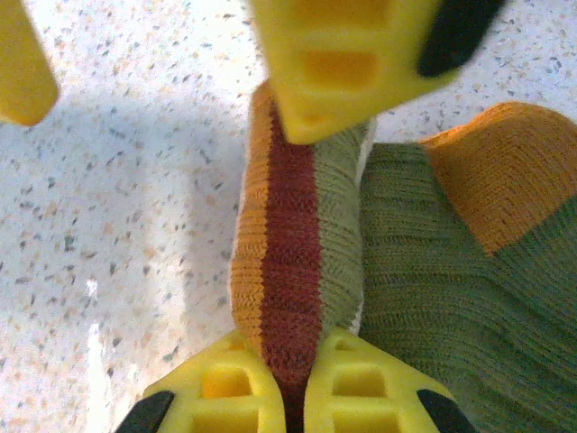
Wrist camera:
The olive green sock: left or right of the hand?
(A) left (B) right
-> B
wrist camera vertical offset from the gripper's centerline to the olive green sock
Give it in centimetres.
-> 0.6 centimeters up
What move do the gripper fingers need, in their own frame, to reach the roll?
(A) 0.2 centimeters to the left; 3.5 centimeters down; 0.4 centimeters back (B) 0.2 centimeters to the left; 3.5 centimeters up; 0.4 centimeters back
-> B
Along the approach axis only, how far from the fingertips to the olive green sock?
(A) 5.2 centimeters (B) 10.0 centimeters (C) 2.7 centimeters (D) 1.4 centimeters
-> D
